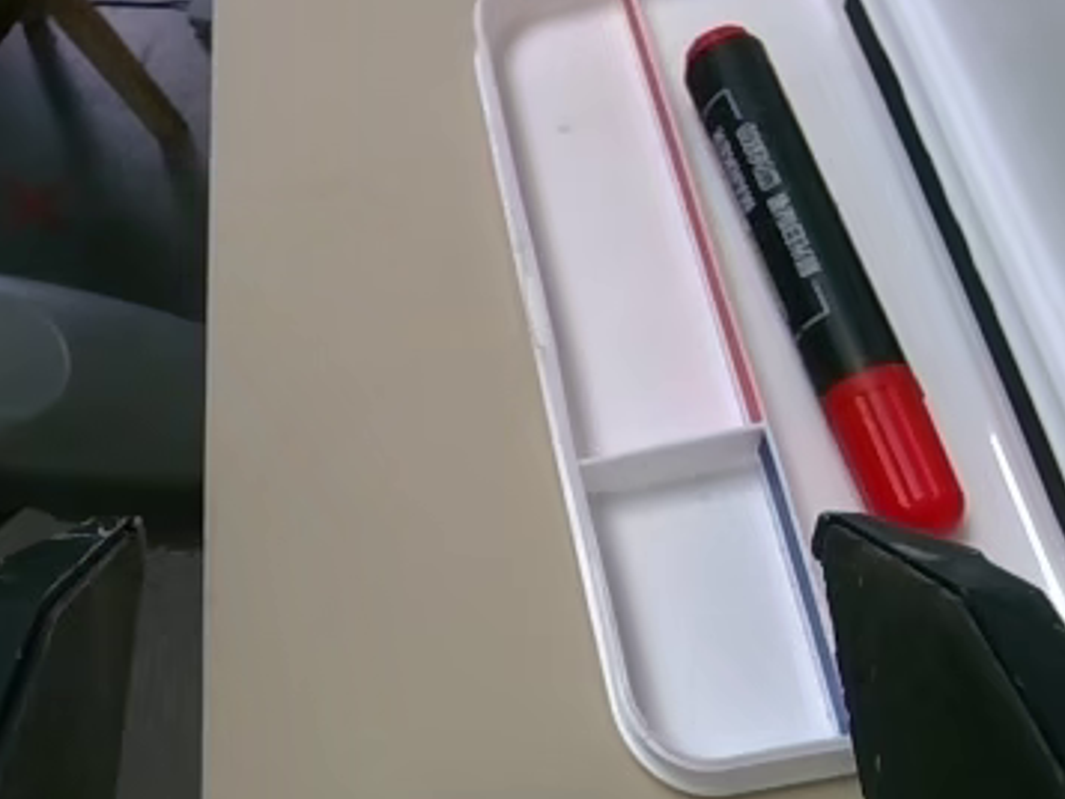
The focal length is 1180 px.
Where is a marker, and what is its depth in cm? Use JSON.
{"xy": [818, 314], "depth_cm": 22.5}
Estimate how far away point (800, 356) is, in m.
0.23
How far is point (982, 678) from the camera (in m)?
0.09
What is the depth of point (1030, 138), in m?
0.22
